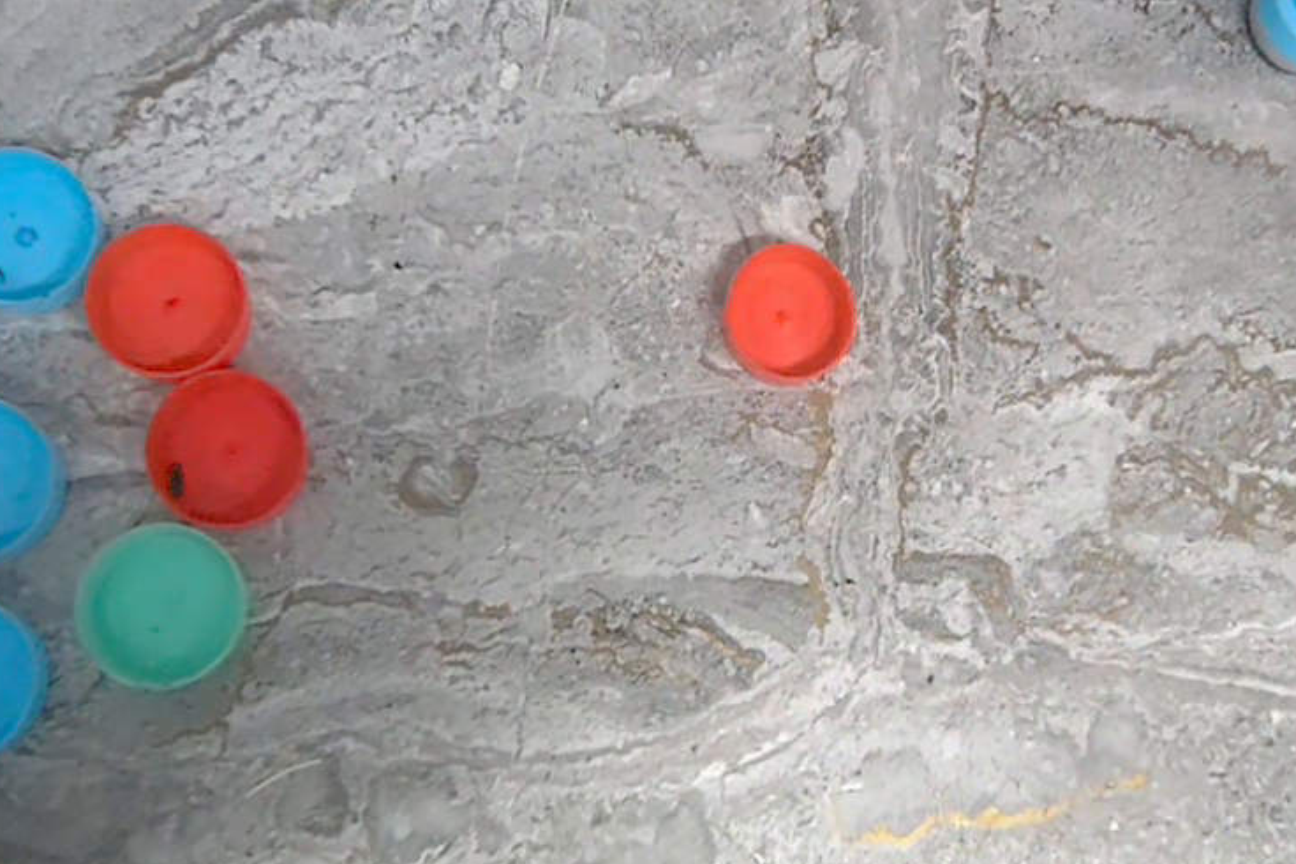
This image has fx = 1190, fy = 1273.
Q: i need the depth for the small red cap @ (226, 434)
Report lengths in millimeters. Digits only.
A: 209
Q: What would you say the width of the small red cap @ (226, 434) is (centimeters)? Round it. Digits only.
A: 3
